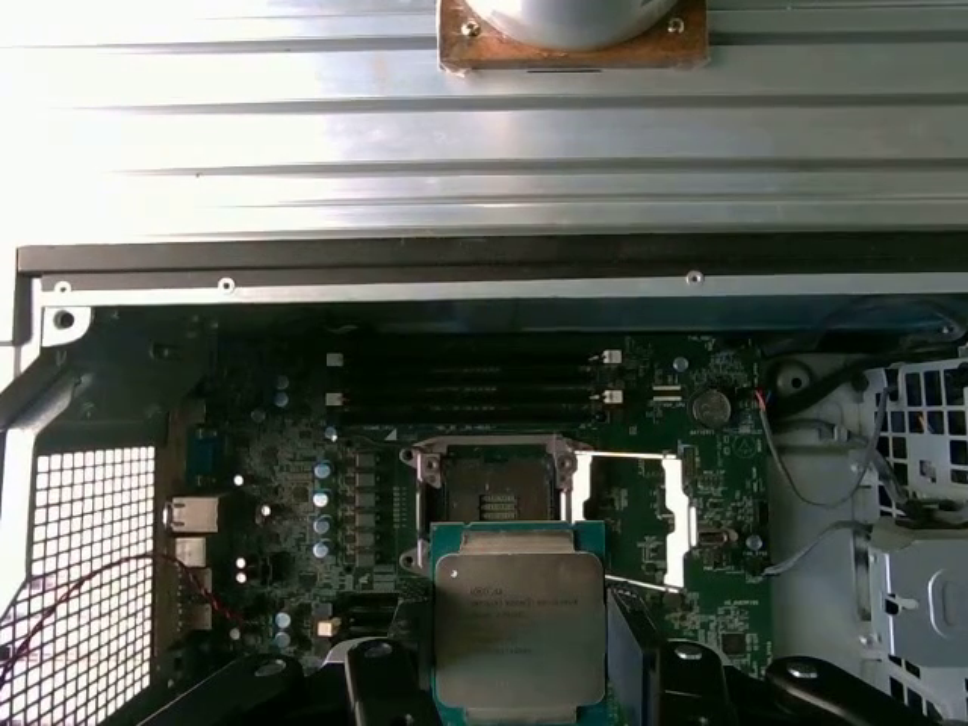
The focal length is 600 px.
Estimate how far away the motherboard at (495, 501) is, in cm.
30.7
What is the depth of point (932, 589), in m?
0.23
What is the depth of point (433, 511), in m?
0.31
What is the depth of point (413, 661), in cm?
11.9
